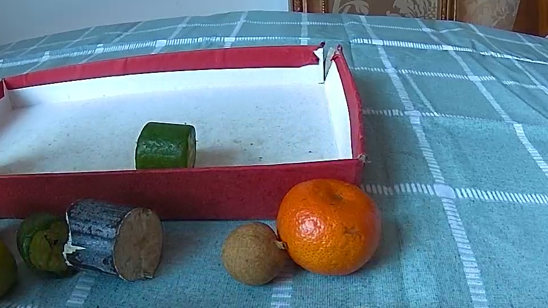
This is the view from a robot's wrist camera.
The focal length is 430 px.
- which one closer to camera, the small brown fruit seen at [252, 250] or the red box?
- the small brown fruit
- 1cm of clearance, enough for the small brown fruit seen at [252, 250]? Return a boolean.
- false
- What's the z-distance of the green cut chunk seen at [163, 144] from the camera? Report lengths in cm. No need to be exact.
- approximately 23cm
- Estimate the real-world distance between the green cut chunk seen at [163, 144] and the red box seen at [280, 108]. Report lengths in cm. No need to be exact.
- approximately 12cm
